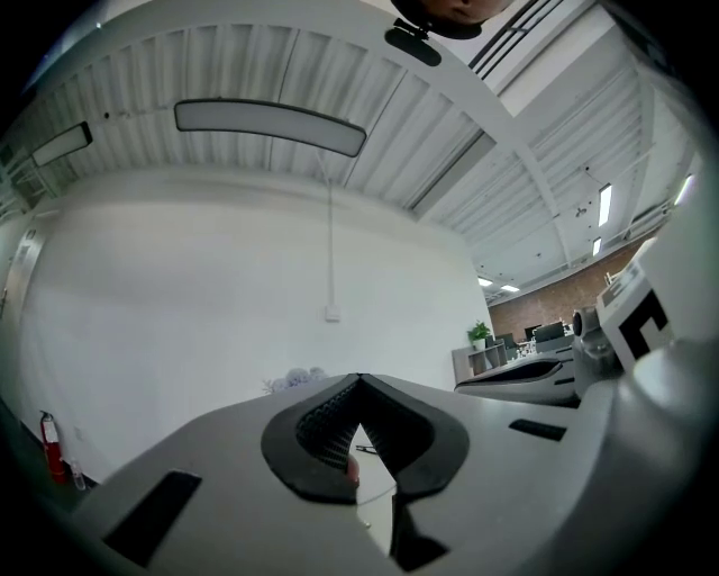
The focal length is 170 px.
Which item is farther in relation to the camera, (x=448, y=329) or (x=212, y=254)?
(x=448, y=329)

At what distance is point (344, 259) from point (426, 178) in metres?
1.243

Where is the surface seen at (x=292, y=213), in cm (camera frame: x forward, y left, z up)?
(117.6, 51.4, 57.6)

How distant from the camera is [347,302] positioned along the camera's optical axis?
109.1 centimetres

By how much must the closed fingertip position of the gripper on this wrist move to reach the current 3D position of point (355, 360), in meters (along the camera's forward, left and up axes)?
(0.853, 0.037, -0.373)

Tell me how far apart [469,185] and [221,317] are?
2.485 meters

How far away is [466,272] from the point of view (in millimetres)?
1944

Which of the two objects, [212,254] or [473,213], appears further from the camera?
[473,213]

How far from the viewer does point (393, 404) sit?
0.069 metres

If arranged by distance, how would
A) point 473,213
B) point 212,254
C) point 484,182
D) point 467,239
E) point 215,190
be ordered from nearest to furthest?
point 212,254 < point 215,190 < point 484,182 < point 473,213 < point 467,239

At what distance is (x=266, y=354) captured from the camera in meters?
0.776

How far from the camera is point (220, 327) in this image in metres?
0.719

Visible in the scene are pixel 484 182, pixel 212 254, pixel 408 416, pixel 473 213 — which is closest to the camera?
pixel 408 416

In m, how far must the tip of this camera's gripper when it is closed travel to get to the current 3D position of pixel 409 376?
1.152

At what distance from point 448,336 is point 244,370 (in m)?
1.514

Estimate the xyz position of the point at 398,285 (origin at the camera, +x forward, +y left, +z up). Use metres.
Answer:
(1.337, -0.303, 0.030)

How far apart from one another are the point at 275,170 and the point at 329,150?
727 mm

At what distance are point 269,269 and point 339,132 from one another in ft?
3.056

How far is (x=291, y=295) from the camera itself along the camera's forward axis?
3.122 feet

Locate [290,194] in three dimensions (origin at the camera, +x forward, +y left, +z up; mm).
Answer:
(1238, 578, 785)

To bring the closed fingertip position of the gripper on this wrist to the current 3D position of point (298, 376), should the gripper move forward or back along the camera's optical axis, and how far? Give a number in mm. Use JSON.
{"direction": "forward", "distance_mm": 253}

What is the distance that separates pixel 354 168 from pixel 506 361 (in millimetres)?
2585

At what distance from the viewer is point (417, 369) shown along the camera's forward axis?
43.83 inches

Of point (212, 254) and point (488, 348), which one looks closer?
point (212, 254)

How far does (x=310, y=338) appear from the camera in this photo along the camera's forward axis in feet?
2.977

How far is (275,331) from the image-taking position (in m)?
0.841

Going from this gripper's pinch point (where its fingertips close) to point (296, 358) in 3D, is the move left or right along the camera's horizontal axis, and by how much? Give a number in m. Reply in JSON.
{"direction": "left", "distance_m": 0.349}
